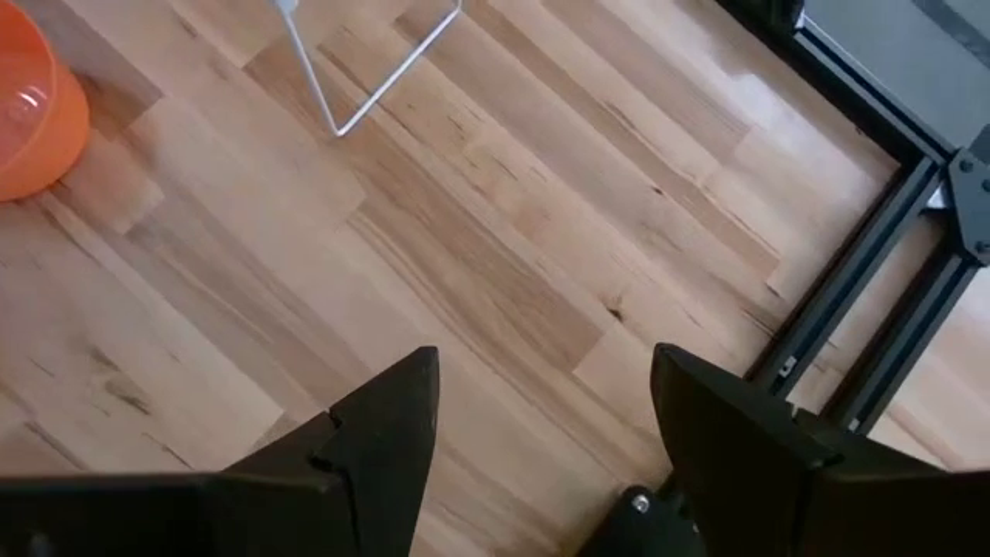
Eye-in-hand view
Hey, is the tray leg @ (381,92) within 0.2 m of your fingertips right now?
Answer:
no
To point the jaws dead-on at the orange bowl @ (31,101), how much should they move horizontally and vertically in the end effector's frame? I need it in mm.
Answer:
The alignment correction needed for the orange bowl @ (31,101) in the gripper's frame is 296 mm to the left and 51 mm up.
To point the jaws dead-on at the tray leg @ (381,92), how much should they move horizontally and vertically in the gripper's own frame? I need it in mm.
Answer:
To center the tray leg @ (381,92) on the tool axis, the gripper moves 92 mm to the left and 56 mm up.
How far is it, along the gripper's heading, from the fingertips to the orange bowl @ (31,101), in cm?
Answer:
The axial distance from the jaws to the orange bowl @ (31,101) is 22.2 cm.
